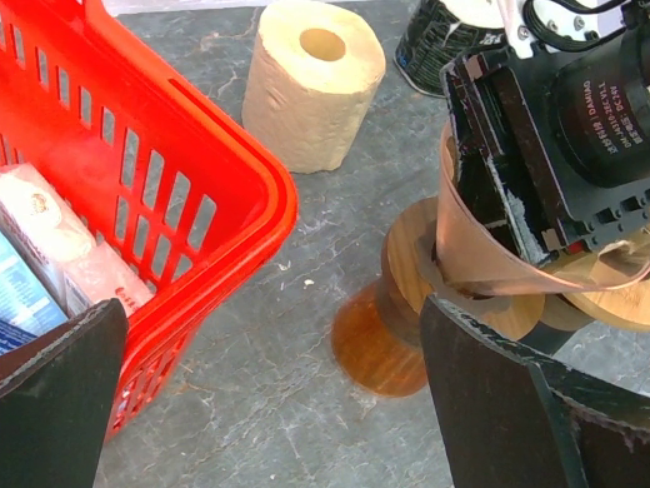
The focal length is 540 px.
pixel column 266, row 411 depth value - 39cm.
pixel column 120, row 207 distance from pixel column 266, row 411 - 19cm.
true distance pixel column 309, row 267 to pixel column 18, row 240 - 23cm.
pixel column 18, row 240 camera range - 30cm.
